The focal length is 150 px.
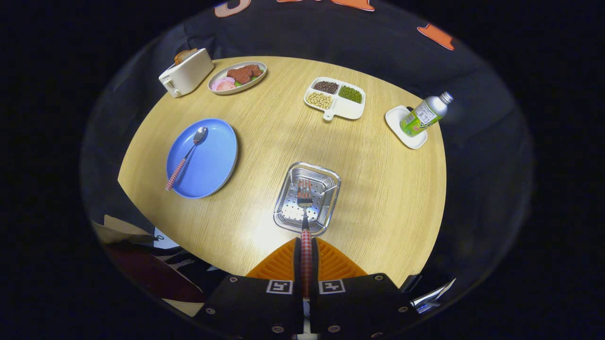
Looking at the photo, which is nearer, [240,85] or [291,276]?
[291,276]

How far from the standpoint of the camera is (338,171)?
315mm

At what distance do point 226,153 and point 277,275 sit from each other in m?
0.300

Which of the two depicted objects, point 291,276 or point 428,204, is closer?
point 291,276

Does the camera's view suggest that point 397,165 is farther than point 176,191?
Yes

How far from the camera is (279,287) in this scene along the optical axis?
60mm

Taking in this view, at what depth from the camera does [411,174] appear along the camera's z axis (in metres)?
0.321

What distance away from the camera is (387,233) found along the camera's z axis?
28.6 cm

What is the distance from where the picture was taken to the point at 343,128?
341 mm

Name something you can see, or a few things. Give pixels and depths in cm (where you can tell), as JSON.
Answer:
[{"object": "white toaster", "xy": [186, 73]}, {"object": "round wooden table", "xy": [378, 189], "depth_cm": 30.9}, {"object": "wire cutlery holder", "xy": [326, 177]}, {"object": "blue plate", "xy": [212, 160], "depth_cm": 29.8}, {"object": "small white dish", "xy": [413, 142], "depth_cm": 33.3}, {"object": "fork", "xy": [304, 208]}]

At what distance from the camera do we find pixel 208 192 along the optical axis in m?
0.276

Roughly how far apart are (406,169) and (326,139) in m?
0.214

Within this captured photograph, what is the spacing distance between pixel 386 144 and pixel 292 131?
0.228 metres

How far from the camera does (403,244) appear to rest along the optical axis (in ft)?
0.923

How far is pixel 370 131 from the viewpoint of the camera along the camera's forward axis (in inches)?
13.46

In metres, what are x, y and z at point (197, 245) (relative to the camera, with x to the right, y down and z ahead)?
(-0.247, 0.181, 0.250)

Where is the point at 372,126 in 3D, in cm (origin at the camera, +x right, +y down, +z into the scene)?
(16.5, -14.4, 34.6)

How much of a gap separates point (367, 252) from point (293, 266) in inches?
10.21
